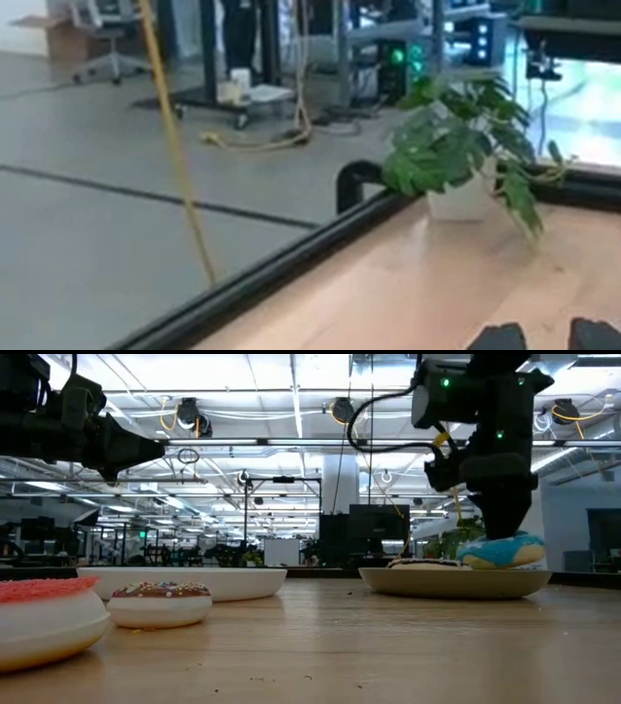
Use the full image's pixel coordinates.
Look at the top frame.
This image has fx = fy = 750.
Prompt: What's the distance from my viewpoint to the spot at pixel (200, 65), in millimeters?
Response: About 4899 mm.

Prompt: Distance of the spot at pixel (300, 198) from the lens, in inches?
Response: About 122.9 in.

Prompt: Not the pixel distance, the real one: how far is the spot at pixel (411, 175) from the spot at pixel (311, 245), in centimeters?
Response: About 10.9 cm.

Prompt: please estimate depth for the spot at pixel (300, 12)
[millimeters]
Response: About 4253 mm.

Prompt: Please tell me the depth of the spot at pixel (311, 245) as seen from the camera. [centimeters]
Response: About 61.8 cm.

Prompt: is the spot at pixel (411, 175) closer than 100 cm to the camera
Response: Yes.

